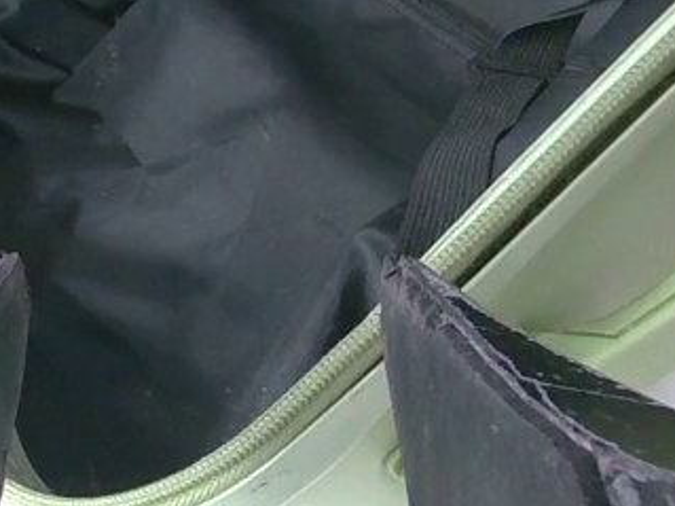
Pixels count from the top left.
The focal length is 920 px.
Query: the depth at the surface at (343, 193) (mm)? Leave out the unit.
Result: 342
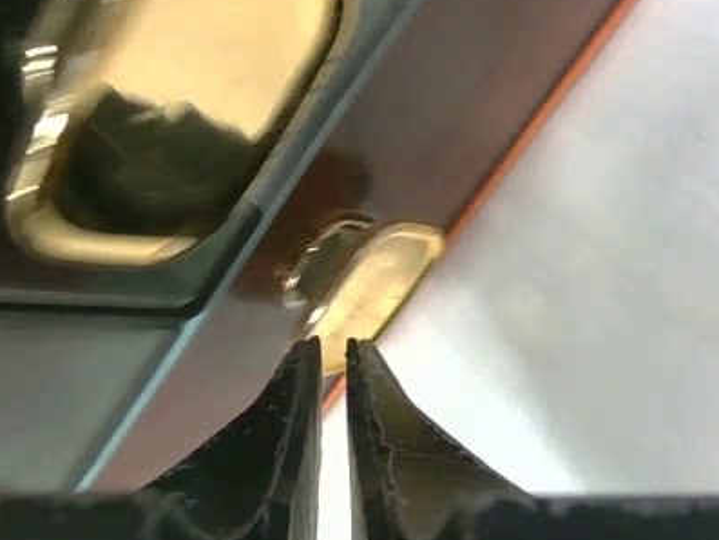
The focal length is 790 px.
Query: the depth at the surface at (575, 124) (mm)? Leave out the unit.
Result: 173
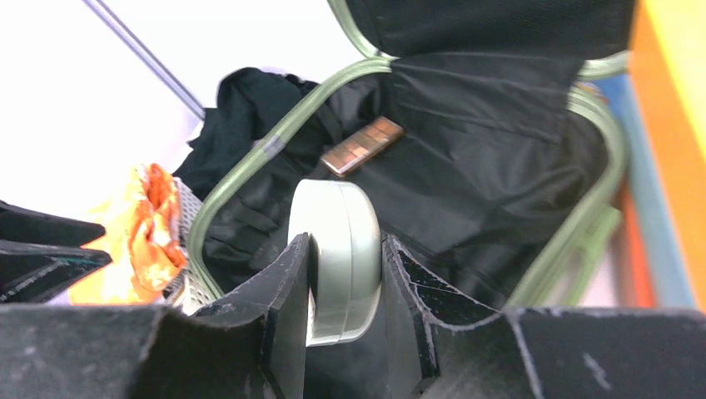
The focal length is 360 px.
Query: the depth at the surface at (278, 362) (mm)? Leave out the unit.
Result: 65
